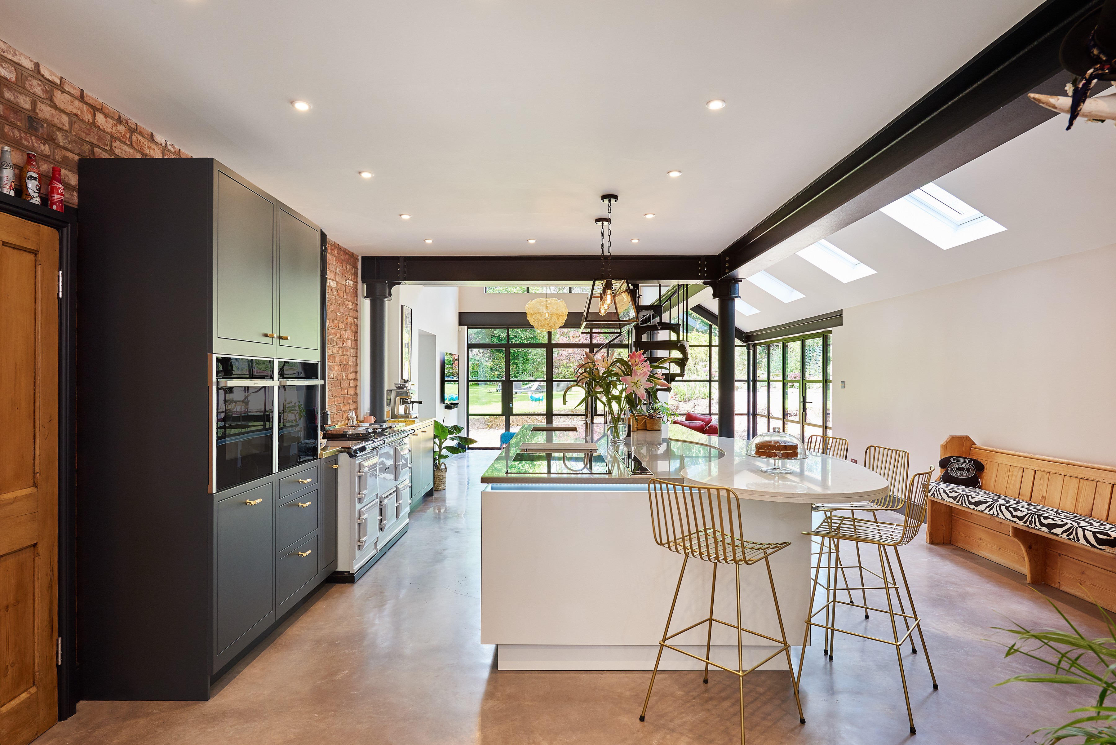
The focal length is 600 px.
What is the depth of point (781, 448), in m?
2.873
